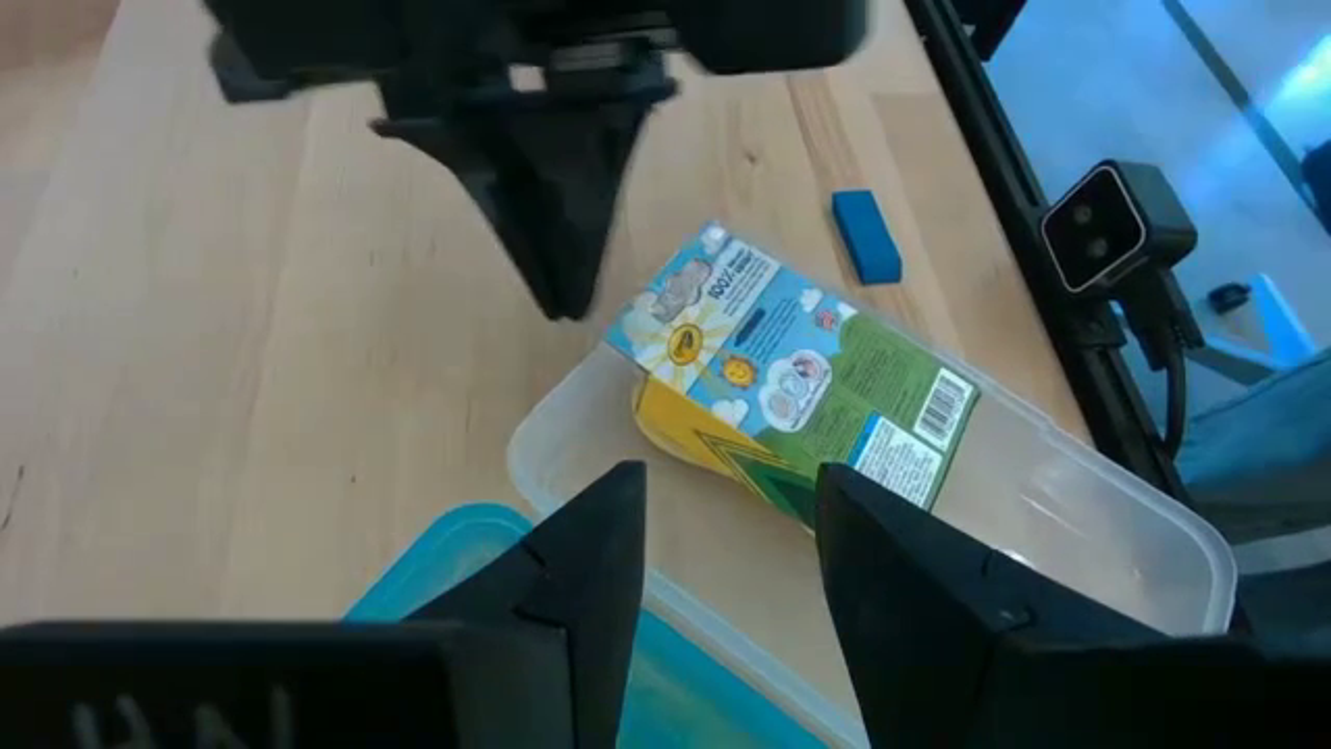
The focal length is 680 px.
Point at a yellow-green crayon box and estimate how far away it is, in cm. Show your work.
Pixel: (793, 388)
Edge pixels: (633, 301), (941, 483)
Size in the image = √((941 − 633)² + (483 − 301)²) = 358 px
Real size ≈ 11.7 cm
Distance = focal length × real size / size in the image = 680 × 11.7 / 358 = 22.2 cm
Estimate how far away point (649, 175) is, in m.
0.318
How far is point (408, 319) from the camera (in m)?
0.265
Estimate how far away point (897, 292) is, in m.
0.306
